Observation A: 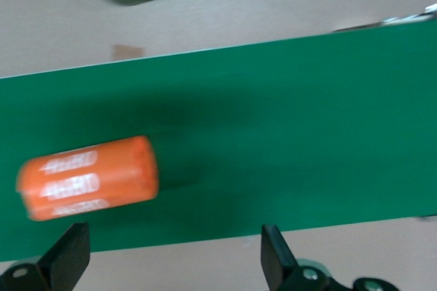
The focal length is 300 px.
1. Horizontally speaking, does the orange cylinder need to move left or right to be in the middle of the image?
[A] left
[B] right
B
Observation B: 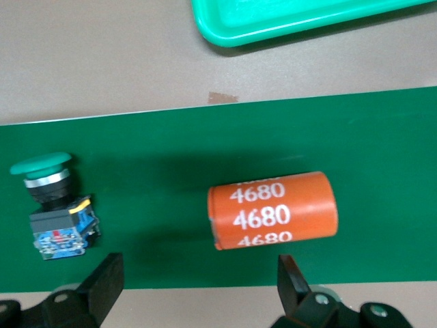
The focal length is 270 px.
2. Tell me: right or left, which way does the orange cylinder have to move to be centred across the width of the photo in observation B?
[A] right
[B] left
B
